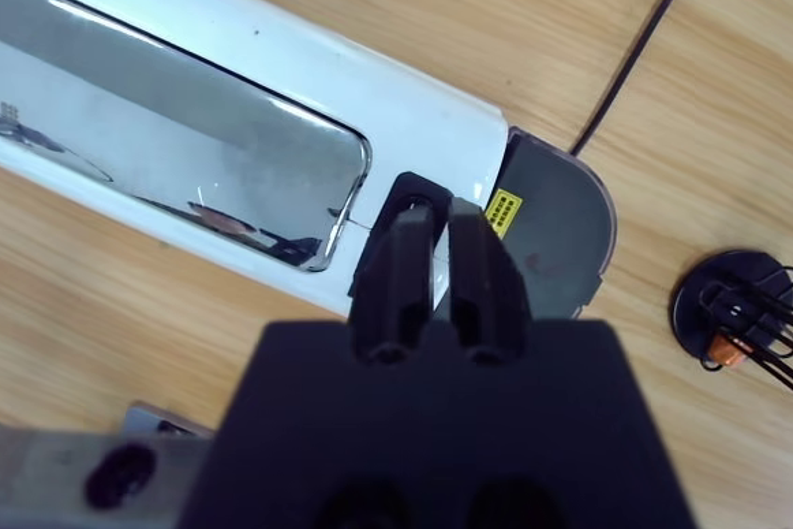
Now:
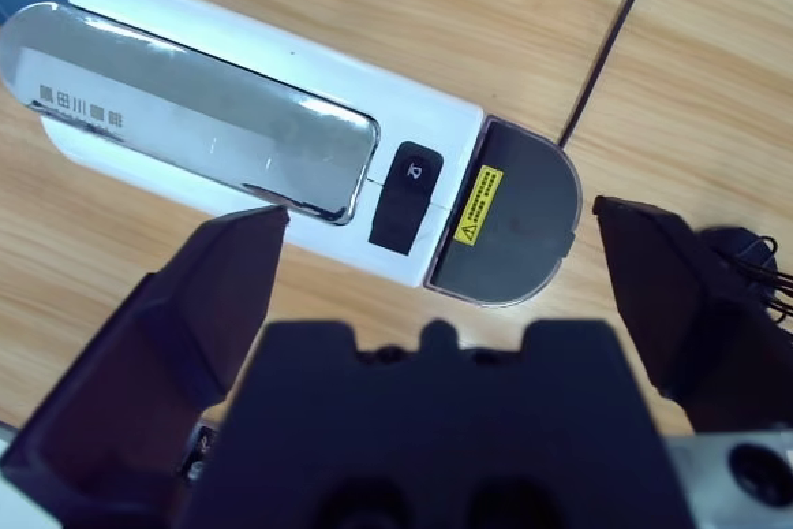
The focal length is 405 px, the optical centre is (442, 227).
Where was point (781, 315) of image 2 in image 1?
[789, 350]
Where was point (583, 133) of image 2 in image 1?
[606, 133]
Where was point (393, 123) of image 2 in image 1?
[390, 144]
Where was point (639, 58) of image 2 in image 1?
[679, 52]
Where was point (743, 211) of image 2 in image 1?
[768, 235]
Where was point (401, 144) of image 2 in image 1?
[400, 175]
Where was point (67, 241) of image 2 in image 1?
[14, 212]
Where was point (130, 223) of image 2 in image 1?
hidden
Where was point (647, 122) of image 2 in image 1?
[679, 127]
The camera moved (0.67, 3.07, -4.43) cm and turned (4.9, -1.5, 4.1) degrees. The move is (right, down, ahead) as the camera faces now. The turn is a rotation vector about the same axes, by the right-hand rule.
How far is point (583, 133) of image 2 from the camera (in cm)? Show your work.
In image 1: (606, 133)
Lens distortion: small
Corrected for the turn = (606, 133) rotated by (-4.9, 1.5, -4.1) degrees = (610, 156)
Shift in x = 610 − 583 = 27 px
Pixels from centre = 610 − 442 = 168 px
Depth = (focal length × move right − pixels from centre × move ahead) ÷ shift = (405 × 0.67 − 168 × (-4.43)) ÷ 27 = (271.35 − (-744.24)) ÷ 27 = 1015.59 ÷ 27 = 37.6 cm
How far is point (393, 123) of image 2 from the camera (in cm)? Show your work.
In image 1: (390, 144)
Lens distortion: small
Corrected for the turn = (390, 144) rotated by (-4.9, 1.5, -4.1) degrees = (397, 183)
Shift in y = 183 − 123 = 60 px
Pixels from centre = 183 − 227 = -44 px
Depth = (focal length × move down − pixels from centre × move ahead) ÷ shift = (405 × 3.07 − (-44) × (-4.43)) ÷ 60 = (1243.35 − 194.92) ÷ 60 = 1048.43 ÷ 60 = 17.5 cm
